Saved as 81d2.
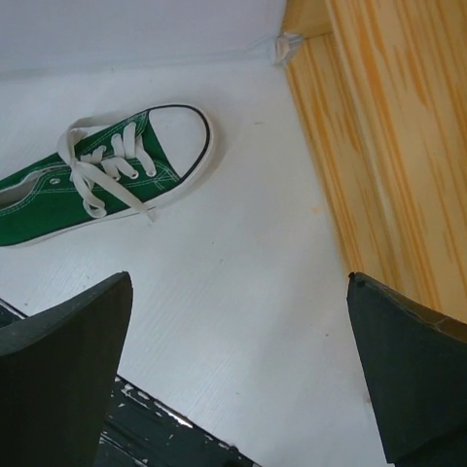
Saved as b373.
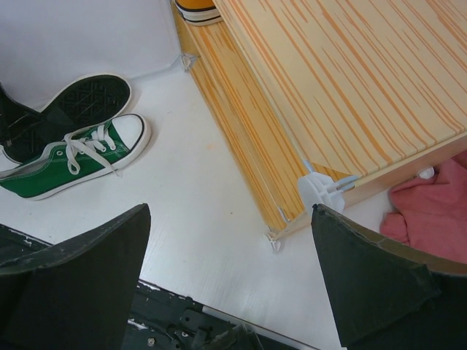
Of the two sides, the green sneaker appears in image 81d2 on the left.
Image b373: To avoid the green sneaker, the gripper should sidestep right.
